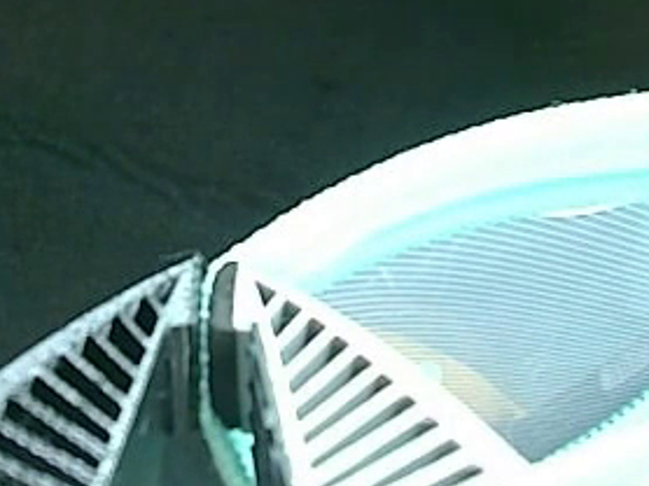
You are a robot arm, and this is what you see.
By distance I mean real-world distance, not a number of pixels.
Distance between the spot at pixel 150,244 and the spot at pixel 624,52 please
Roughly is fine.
about 20 centimetres
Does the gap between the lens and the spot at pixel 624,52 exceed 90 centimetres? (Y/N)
N
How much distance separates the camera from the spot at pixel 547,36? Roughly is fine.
about 43 centimetres
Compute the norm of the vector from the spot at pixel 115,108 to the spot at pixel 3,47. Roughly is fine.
about 5 centimetres
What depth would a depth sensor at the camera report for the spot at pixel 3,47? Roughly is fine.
about 42 centimetres
